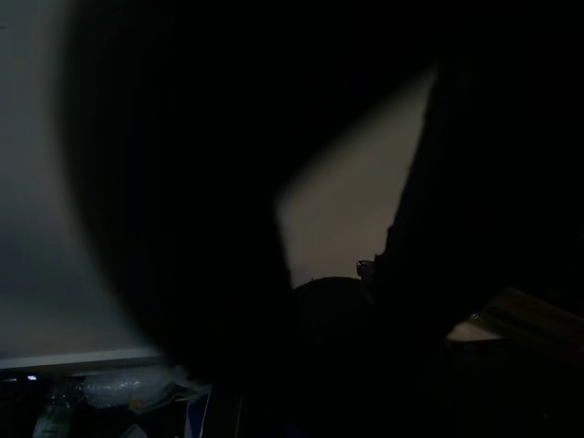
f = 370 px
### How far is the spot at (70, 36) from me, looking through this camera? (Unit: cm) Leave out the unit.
11.2

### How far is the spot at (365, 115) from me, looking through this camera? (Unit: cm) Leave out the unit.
13.1

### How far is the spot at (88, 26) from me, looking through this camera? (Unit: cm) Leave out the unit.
10.8

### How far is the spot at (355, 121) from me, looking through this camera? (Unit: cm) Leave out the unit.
13.3

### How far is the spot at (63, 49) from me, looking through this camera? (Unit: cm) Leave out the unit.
11.7

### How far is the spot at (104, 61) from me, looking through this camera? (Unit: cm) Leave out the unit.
11.0

